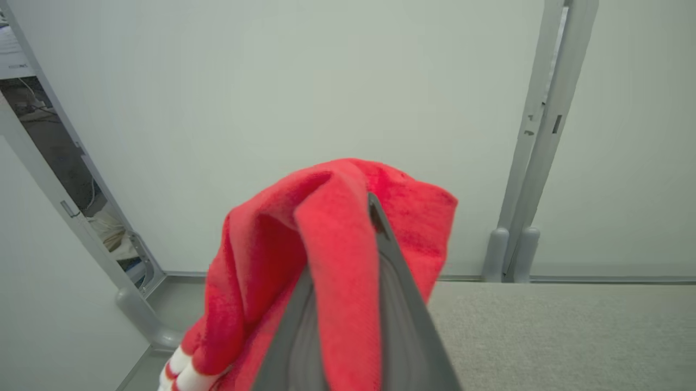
**Give me the range from the camera to the spot at pixel (470, 178). Answer in inches. Digits only.**
21.4

**Tell me which of the spot at pixel (567, 342) and the spot at pixel (131, 363) is more distant from the lens.**
spot at pixel (131, 363)

**Tell me the distance from the viewpoint to the spot at pixel (106, 119). Answer in inches. Digits only.**
22.4

**If I drew a straight line from the spot at pixel (131, 363) to the spot at pixel (315, 95), how long would it be in inches? Digits only.**
27.2

